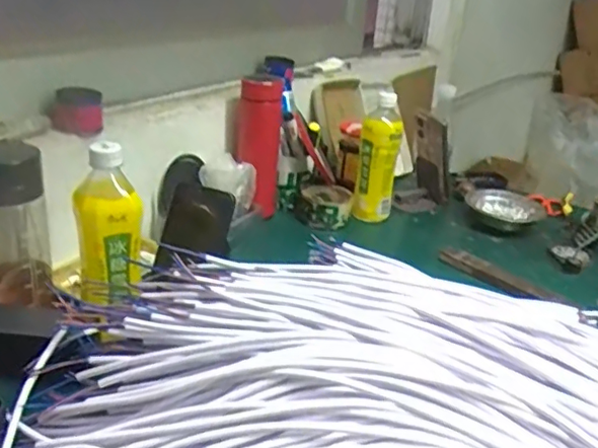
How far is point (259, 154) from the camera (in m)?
0.847
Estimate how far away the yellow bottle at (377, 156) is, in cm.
95.1
